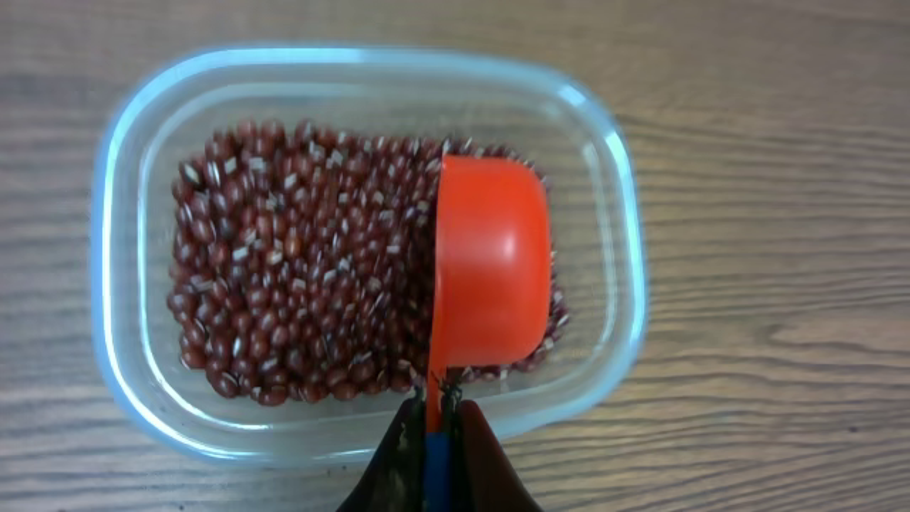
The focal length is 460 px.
### Shift needed to aim at the bowl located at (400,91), excluding any forward motion? Tell me briefly.
2.5cm left and 5.1cm up, then it's aligned.

